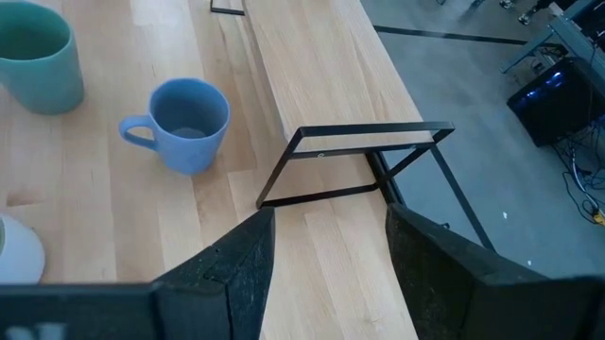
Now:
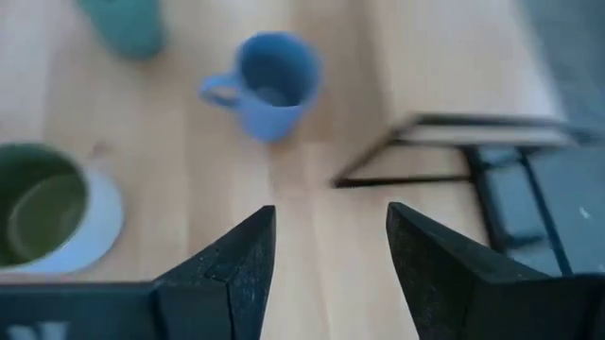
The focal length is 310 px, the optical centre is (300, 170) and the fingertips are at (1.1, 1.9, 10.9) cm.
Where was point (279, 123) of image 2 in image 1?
[197, 155]
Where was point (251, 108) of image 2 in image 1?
[169, 143]
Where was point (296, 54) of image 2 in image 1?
[204, 95]
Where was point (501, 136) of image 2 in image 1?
[383, 141]
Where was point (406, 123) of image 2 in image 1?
[295, 136]
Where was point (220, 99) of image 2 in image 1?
[140, 140]
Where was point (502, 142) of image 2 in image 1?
[386, 145]
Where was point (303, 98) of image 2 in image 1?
[217, 131]
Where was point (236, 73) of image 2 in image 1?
[150, 114]
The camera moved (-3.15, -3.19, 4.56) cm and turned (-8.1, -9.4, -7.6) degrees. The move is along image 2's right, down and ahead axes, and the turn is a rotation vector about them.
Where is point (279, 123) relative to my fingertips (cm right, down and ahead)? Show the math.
Match in image 1: (197, 155)
Lens distortion: small
Corrected for the turn = (197, 155) rotated by (8.1, 9.4, 7.6) degrees = (255, 102)
Disparity in x = 255 − 279 = -24 px
Pixels from centre = 255 − 300 = -45 px
Depth = (focal length × move right − pixels from centre × move ahead) ÷ disparity = (310 × (-3.15) − (-45) × 4.56) ÷ (-24) = (-976.5 − (-205.2)) ÷ (-24) = -771.3 ÷ (-24) = 32.1 cm
Right of the camera = (x − centre x) × depth ÷ focal length = (279 − 300) × 32.1 ÷ 310 = -2.2 cm
Down from the camera = (y − centre y) × depth ÷ focal length = (123 − 170) × 32.1 ÷ 310 = -4.9 cm
Offset = (right, down, depth) − fingertips = (-2.2, -4.9, 32.1) − (1.1, 1.9, 10.9) = (-3.3, -6.8, 21.2) cm
Would closing now pinch that exact spot? no
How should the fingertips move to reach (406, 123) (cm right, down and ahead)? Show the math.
Match in image 1: (295, 136)
Lens distortion: small
Corrected for the turn = (295, 136) rotated by (8.1, 9.4, 7.6) degrees = (354, 93)
Disparity in x = 354 − 406 = -52 px
Pixels from centre = 354 − 300 = 54 px
Depth = (focal length × move right − pixels from centre × move ahead) ÷ disparity = (310 × (-3.15) − 54 × 4.56) ÷ (-52) = (-976.5 − 246.24) ÷ (-52) = -1222.74 ÷ (-52) = 23.5 cm
Right of the camera = (x − centre x) × depth ÷ focal length = (406 − 300) × 23.5 ÷ 310 = 8.0 cm
Down from the camera = (y − centre y) × depth ÷ focal length = (123 − 170) × 23.5 ÷ 310 = -3.6 cm
Offset = (right, down, depth) − fingertips = (8.0, -3.6, 23.5) − (1.1, 1.9, 10.9) = (6.9, -5.5, 12.6) cm
Would closing now pinch that exact spot? no
